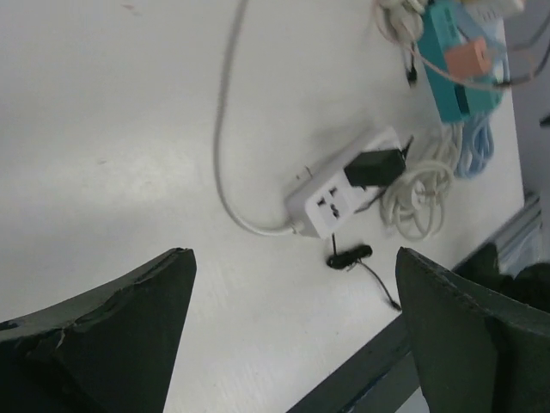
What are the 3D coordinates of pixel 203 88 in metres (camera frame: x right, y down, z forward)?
(-0.063, -0.104, 0.334)

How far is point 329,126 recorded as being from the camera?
42.2 cm

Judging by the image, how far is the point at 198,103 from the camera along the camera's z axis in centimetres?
33.2

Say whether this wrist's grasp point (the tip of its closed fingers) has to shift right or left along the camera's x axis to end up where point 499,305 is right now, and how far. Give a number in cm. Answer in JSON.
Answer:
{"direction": "right", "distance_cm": 4.5}

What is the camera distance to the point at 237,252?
36.1 cm

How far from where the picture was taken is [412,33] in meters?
0.453

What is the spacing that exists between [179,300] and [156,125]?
0.214 meters

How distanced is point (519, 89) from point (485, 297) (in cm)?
76.9

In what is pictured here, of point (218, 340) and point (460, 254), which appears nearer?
point (218, 340)

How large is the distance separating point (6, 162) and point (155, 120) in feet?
0.346

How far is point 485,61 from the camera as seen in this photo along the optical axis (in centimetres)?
46.0

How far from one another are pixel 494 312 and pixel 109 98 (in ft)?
0.965

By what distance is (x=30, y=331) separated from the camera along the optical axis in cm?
6.9

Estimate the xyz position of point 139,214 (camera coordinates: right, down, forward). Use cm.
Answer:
(-10.9, 0.7, 30.7)

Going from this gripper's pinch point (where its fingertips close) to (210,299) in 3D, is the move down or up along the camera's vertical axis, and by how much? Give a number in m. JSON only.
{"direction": "down", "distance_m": 0.066}

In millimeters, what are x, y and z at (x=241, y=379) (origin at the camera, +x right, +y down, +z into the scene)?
(-32, 171, 369)

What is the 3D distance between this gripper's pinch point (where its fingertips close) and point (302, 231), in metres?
0.240

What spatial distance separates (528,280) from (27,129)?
0.596m

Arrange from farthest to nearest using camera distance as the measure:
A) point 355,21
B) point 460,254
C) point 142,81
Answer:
point 460,254 > point 355,21 > point 142,81

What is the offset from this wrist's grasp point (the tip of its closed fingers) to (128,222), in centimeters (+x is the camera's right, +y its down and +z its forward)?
(-12.3, -0.7, 15.3)

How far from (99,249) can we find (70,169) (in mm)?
62

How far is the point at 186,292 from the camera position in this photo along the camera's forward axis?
143 mm

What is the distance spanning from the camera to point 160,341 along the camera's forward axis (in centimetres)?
11.6

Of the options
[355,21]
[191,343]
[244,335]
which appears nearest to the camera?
[191,343]

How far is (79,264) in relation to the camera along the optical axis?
0.931 feet

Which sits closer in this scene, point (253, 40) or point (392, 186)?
point (253, 40)

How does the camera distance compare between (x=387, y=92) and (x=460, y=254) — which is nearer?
(x=387, y=92)
